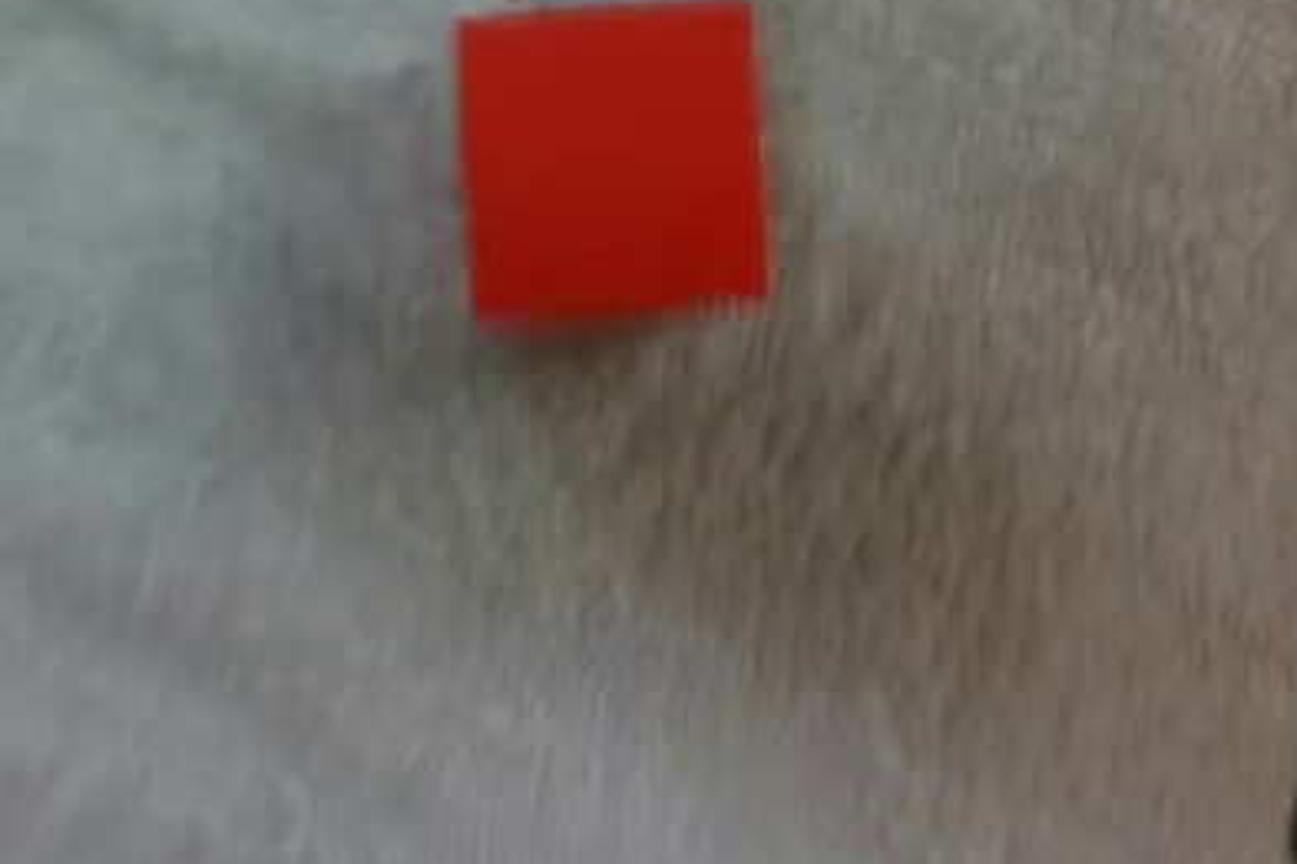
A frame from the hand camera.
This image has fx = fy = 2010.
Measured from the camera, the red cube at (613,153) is 26.7 centimetres away.
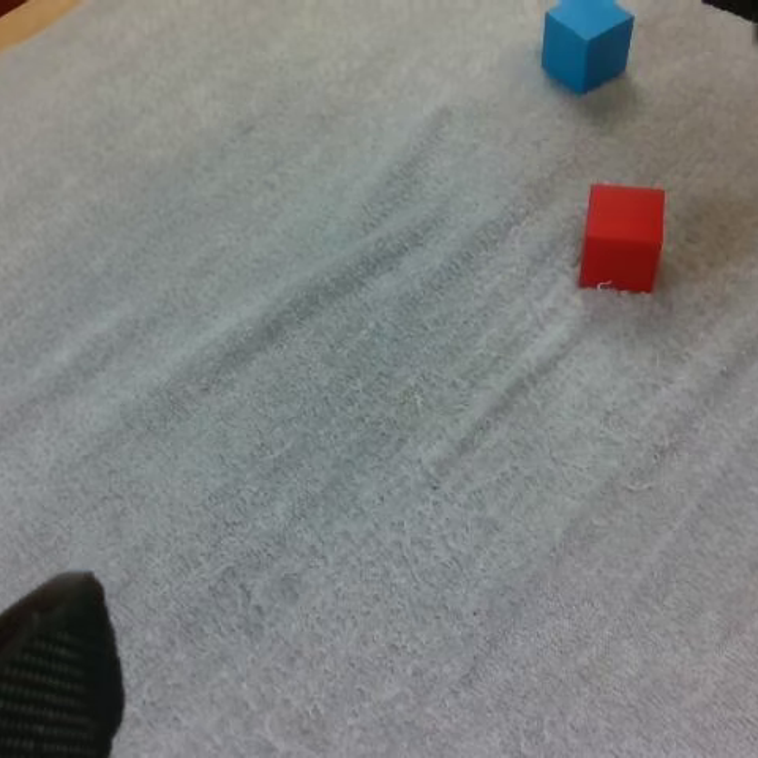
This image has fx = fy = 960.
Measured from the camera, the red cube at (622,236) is 49.3 centimetres away.
